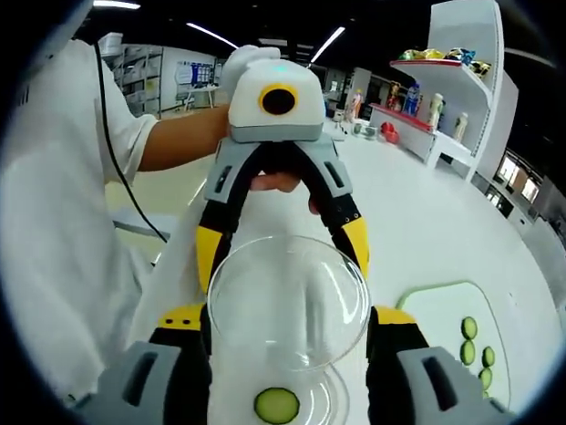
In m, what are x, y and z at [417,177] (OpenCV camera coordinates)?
(0.418, -0.112, 0.485)

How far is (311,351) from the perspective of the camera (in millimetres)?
110

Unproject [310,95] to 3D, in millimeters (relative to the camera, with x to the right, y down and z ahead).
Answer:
(19, -84, 118)

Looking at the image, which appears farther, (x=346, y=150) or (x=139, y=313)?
(x=346, y=150)

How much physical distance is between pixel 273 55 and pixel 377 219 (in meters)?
0.27

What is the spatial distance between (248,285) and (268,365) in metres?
0.07

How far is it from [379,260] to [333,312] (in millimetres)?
119

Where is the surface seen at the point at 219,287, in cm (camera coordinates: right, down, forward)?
(-4.7, 5.4, 12.7)

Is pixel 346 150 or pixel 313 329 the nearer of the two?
pixel 313 329

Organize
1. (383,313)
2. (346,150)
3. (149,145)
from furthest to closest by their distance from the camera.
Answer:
(346,150) → (149,145) → (383,313)

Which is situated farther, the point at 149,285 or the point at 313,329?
the point at 149,285

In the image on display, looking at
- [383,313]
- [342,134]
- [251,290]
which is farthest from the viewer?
[342,134]

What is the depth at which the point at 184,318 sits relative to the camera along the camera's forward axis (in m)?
0.08

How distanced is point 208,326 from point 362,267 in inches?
4.40

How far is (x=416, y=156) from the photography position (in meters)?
0.72

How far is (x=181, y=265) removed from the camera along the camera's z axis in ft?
0.57

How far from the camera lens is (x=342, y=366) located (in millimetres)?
113

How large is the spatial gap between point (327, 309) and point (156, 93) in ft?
17.61

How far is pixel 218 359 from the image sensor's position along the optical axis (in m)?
0.11

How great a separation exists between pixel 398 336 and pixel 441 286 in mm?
193

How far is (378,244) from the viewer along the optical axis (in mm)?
232

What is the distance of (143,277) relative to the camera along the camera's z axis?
0.27 m

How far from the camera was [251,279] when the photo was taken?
5.73 inches
